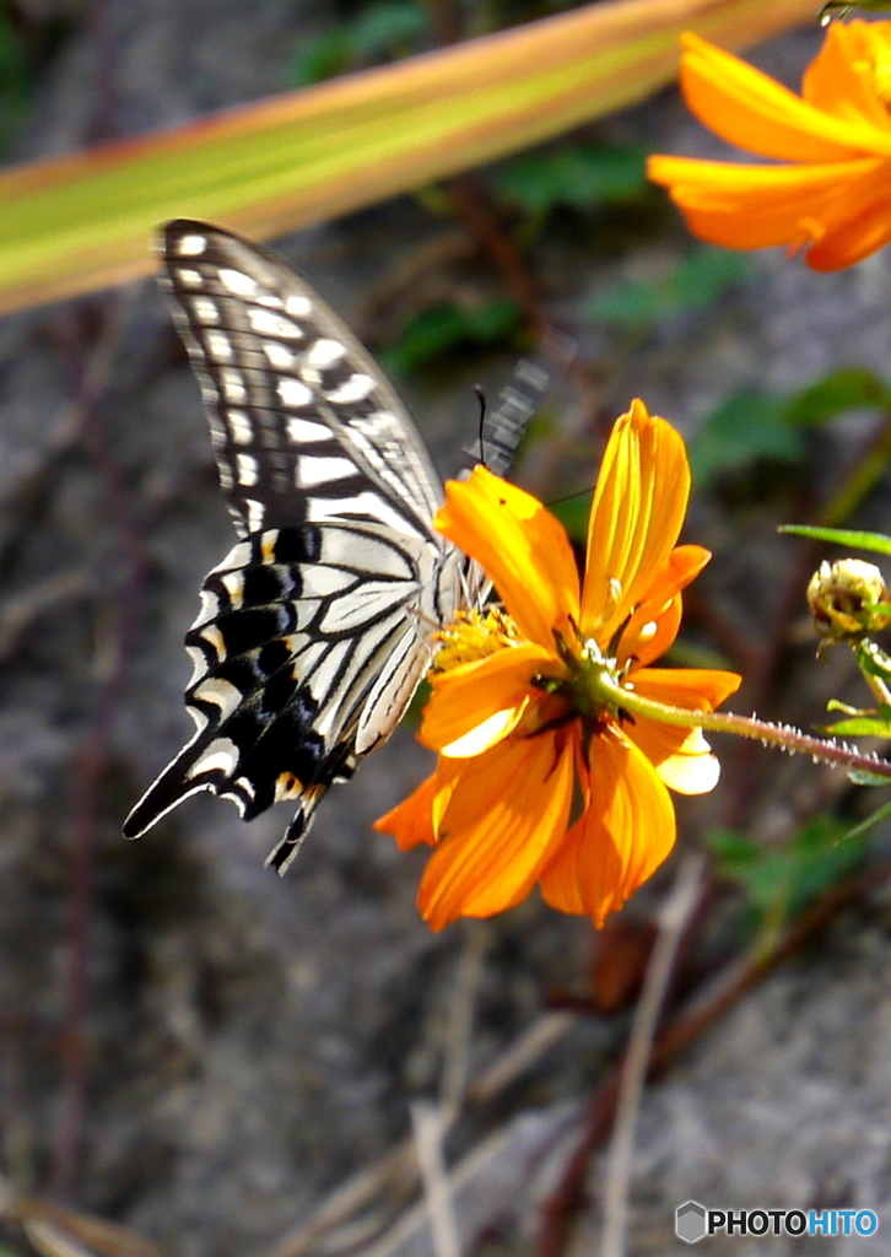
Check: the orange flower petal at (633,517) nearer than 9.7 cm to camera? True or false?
false
